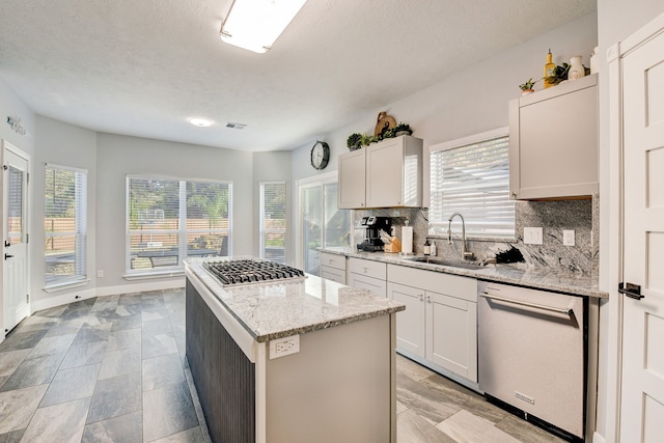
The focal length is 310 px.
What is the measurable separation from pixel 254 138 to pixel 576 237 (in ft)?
15.6

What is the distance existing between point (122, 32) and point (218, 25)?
77 centimetres

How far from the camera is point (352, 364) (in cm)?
137

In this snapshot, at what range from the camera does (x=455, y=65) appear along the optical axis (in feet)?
9.57

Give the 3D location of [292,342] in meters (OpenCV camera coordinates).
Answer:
(-0.15, 0.47, 1.20)

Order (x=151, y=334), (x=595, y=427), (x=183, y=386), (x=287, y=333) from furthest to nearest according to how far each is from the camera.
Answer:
(x=151, y=334) → (x=183, y=386) → (x=595, y=427) → (x=287, y=333)

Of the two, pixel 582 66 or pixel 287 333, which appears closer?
pixel 287 333

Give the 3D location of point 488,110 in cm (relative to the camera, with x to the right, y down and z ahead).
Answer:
(139, -99, 279)

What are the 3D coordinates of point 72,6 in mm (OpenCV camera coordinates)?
(-1763, -1457, 2117)

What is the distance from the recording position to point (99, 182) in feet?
17.0

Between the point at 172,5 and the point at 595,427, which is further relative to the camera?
the point at 172,5

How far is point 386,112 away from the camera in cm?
391

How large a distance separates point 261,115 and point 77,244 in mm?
3639

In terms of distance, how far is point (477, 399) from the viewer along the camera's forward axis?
225 cm

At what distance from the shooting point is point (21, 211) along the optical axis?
3865mm

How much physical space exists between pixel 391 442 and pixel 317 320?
78 centimetres

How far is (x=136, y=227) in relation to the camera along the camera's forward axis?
217 inches

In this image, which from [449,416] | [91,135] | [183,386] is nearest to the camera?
[449,416]

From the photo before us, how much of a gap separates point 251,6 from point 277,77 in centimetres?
125

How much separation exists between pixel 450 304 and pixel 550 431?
92 cm

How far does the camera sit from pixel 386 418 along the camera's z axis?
1472 millimetres

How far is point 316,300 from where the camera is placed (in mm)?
1527

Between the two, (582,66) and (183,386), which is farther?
(183,386)
